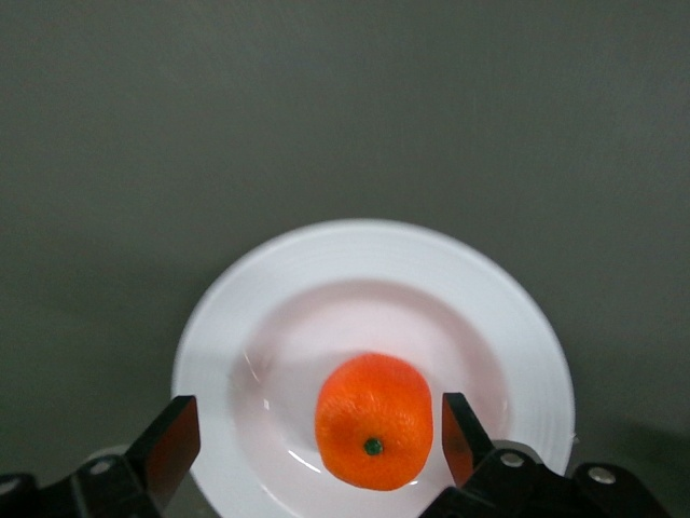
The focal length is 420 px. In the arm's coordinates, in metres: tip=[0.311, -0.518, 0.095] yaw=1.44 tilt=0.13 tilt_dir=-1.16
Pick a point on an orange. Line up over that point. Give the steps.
Orange: pixel (374, 420)
Going straight down, the gripper lands at: (348, 342)
Gap right in the picture: about 0.018 m
Gap up in the picture: about -0.025 m
Picture right, in the arm's axes = (cos(yaw), sin(yaw)) = (cos(1.44), sin(1.44)) = (0.130, 0.991)
Picture up, in the arm's axes = (-sin(yaw), cos(yaw)) = (-0.991, 0.130)
Move = gap right * picture right + gap up * picture up = 0.018 * (0.130, 0.991) + (-0.025) * (-0.991, 0.130) = (0.027, 0.015) m
Target = tip + move = (0.311, -0.518) + (0.027, 0.015) = (0.338, -0.503) m
Length of the move = sqrt(0.027^2 + 0.015^2) = 0.031 m
Lined up before the move (within 0.02 m)? 0.031 >= 0.02, so no
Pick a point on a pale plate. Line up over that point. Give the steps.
Pale plate: pixel (323, 270)
Going straight down, the gripper lands at: (348, 342)
Gap right in the picture: about -0.012 m
Gap up in the picture: about 0.046 m
Picture right, in the arm's axes = (cos(yaw), sin(yaw)) = (cos(1.44), sin(1.44)) = (0.130, 0.991)
Picture up, in the arm's axes = (-sin(yaw), cos(yaw)) = (-0.991, 0.130)
Move = gap right * picture right + gap up * picture up = -0.012 * (0.130, 0.991) + 0.046 * (-0.991, 0.130) = (-0.047, -0.006) m
Target = tip + move = (0.311, -0.518) + (-0.047, -0.006) = (0.264, -0.524) m
Length of the move = sqrt((-0.047)^2 + (-0.006)^2) = 0.047 m
Lined up before the move (within 0.02 m)? 0.047 >= 0.02, so no
